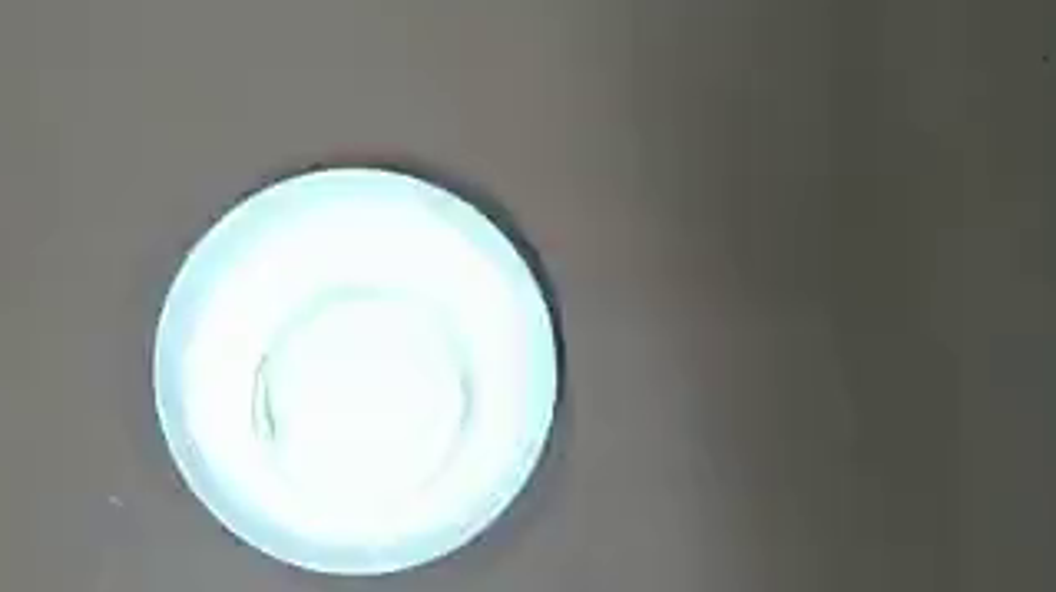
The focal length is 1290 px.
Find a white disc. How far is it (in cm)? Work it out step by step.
Pixel: (359, 381)
Opposite edges: (357, 170), (357, 573)
Apparent size = 573 − 170 = 403 px
Real size ≈ 18.6 cm
Depth = focal length × real size ÷ apparent size = 1290 × 18.6 ÷ 403 = 59.5 cm
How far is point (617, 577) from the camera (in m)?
0.596
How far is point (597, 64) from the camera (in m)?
0.590
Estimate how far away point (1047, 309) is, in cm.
57.3
